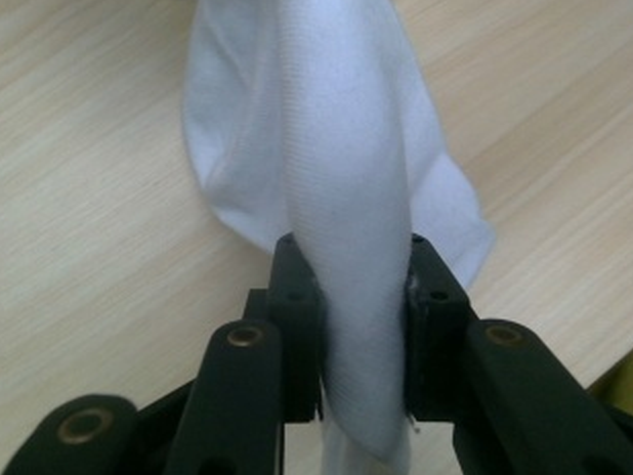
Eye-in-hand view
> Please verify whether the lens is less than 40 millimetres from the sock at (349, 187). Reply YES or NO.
NO
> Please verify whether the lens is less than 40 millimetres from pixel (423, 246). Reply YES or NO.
NO
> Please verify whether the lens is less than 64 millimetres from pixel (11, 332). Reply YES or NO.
NO
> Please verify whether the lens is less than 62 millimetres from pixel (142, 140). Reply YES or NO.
NO
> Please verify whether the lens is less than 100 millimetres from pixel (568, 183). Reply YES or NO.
NO
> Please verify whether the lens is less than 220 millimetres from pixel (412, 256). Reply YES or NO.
YES
